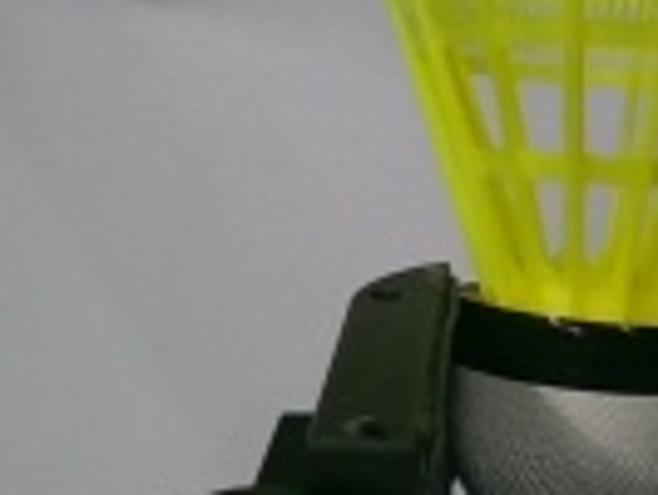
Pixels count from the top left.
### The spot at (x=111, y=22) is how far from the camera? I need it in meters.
0.320 meters

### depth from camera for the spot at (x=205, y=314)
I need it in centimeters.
28.0 centimeters

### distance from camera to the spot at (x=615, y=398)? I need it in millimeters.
84 millimeters

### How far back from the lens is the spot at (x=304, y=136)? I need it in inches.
11.4 inches

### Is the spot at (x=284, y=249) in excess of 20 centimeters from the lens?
Yes

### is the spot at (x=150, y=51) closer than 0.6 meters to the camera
Yes

